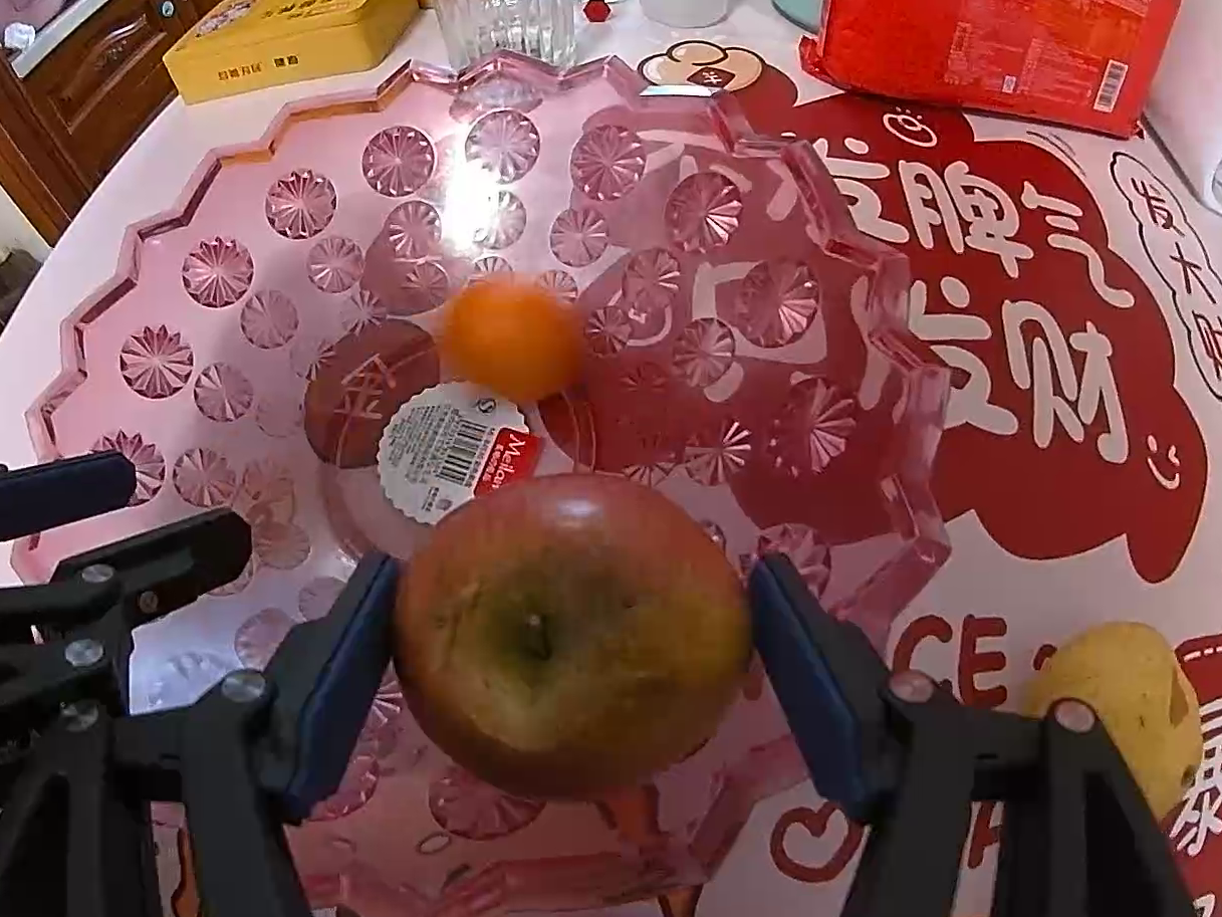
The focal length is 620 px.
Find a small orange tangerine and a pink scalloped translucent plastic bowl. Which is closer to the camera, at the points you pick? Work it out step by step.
Small orange tangerine: pixel (508, 336), depth ≈ 19.1 cm
Pink scalloped translucent plastic bowl: pixel (257, 336), depth ≈ 21.3 cm
Compare the depths: 19.1 < 21.3
Answer: small orange tangerine
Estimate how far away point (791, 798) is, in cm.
14.6
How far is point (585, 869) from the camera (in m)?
0.090
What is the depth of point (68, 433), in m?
0.155
